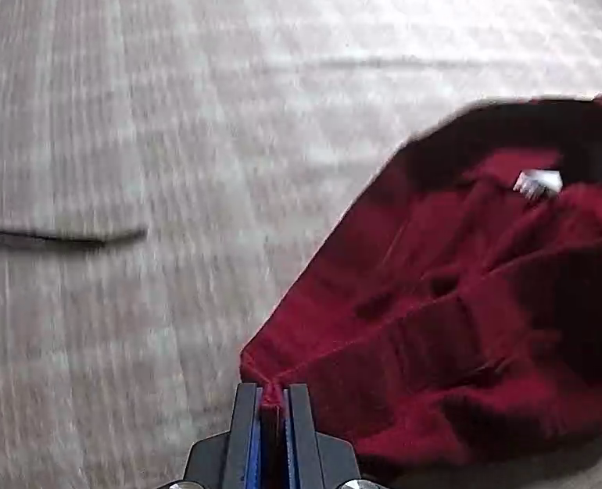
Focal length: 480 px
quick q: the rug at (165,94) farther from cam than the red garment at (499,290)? Yep.
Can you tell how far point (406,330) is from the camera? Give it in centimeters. 15.6cm.
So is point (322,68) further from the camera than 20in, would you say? Nope.
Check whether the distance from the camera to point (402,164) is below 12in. Yep.
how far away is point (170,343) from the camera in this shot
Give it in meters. 0.196m.
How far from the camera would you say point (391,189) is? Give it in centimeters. 20.0cm.
